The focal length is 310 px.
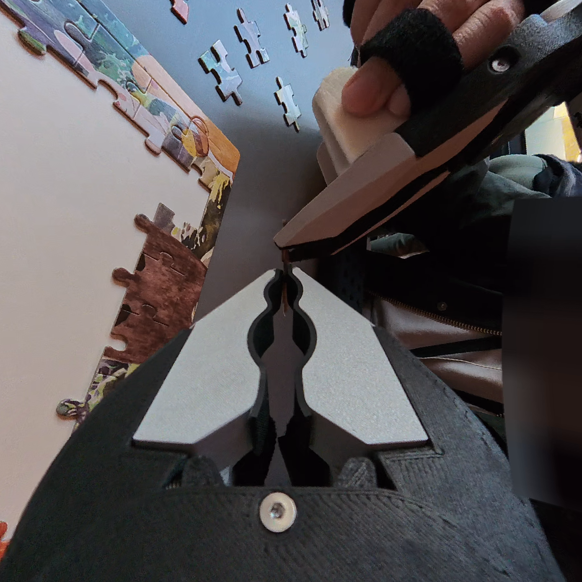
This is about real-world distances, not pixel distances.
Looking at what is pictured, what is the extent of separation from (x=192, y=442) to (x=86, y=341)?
0.117 m

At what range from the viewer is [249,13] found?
0.271 m

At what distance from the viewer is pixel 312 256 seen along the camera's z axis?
17.3cm

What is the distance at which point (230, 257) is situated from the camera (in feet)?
0.760

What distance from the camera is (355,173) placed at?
0.122 metres

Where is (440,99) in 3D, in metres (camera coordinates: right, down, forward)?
(0.054, -0.069, 0.113)

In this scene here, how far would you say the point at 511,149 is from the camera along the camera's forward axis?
1846 mm

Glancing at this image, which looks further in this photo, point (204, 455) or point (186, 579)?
point (204, 455)

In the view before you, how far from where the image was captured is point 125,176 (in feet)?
0.555

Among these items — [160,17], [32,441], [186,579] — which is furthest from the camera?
[160,17]

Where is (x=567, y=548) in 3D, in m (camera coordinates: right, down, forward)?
(0.267, 0.249, 0.296)

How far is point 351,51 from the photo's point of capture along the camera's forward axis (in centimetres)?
46.1

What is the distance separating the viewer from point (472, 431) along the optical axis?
2.60 inches

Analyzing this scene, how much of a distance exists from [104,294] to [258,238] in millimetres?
133

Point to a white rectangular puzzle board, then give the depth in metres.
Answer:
(19, 208), 0.130 metres

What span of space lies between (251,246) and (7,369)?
6.63 inches

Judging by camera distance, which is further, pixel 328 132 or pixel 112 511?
pixel 328 132

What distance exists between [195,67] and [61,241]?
0.158m
